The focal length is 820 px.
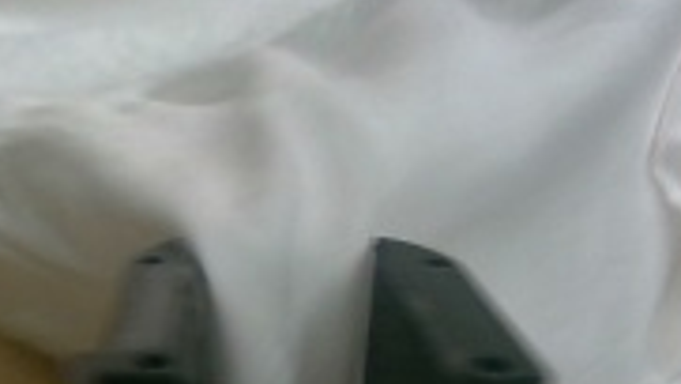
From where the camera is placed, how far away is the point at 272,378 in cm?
11.5

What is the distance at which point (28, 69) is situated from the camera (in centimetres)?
24.9

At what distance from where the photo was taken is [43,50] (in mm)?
256

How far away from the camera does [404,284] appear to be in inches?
3.82

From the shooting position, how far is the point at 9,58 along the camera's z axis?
252 millimetres

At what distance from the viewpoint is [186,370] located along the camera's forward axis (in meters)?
0.079

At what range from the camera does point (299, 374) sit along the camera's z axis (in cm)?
11.9
